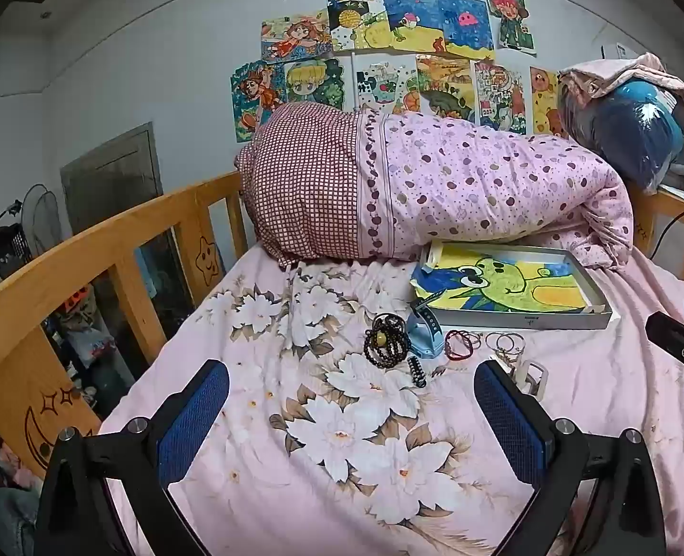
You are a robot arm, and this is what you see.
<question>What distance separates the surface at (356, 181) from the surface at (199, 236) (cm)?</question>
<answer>I'd say 33.4cm.</answer>
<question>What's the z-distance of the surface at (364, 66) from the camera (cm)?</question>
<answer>It's about 100.3cm away.</answer>
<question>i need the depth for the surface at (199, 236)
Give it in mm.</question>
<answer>Estimated at 530mm.</answer>
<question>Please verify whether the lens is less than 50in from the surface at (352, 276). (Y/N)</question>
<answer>Y</answer>
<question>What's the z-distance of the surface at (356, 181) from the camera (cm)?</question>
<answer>The depth is 56.6cm.</answer>
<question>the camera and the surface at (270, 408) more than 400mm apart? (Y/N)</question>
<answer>N</answer>
